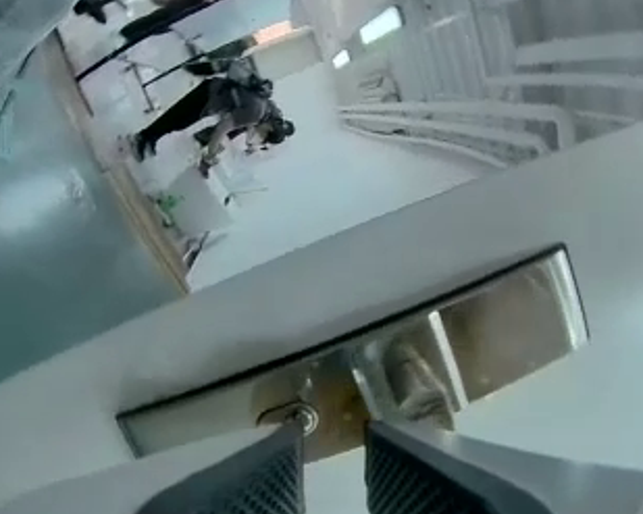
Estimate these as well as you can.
Query: Compute the depth of the lock plate near (485, 338) in camera coordinates.
Result: 14.5 cm
Query: Determine whether the spot at pixel (311, 298) is located at a distance greater than 23 cm from the camera. Write 1 for yes and 0 for no.
Result: 0
Query: Check whether the distance from the camera to the spot at pixel (371, 325) exceeds 8 cm. Write 1 for yes and 0 for no.
Result: 1
Query: How much is the distance from the spot at pixel (311, 298) to the lock plate near (485, 338)?
Result: 9.1 cm
Query: Based on this photo, what's the distance between the spot at pixel (165, 267) and the spot at pixel (150, 90)?
Result: 206.1 cm
